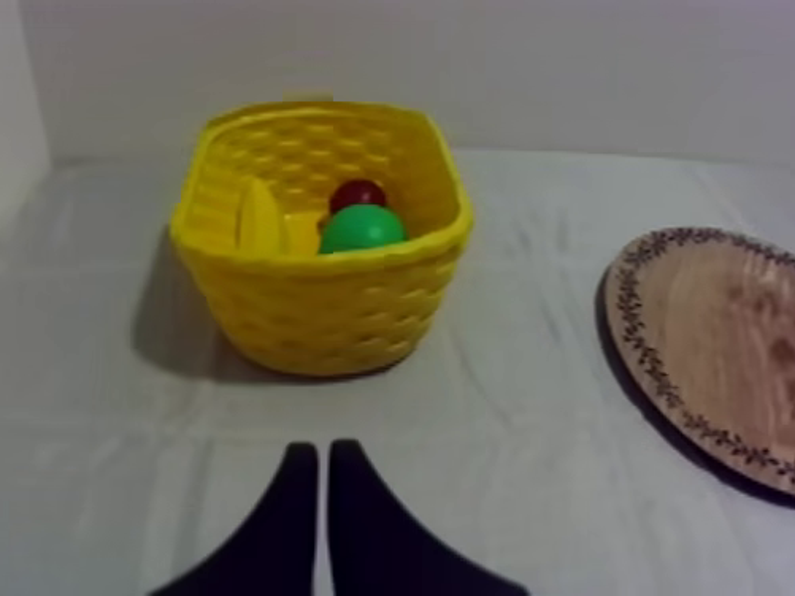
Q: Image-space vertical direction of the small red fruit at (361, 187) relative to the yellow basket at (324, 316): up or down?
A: Up
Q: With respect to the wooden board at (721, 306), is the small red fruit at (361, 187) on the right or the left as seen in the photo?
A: Left
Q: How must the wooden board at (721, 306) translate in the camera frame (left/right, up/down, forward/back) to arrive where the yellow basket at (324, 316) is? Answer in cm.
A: 33.3 cm left, 0.5 cm down and 7.0 cm back
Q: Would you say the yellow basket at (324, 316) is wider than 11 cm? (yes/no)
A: Yes
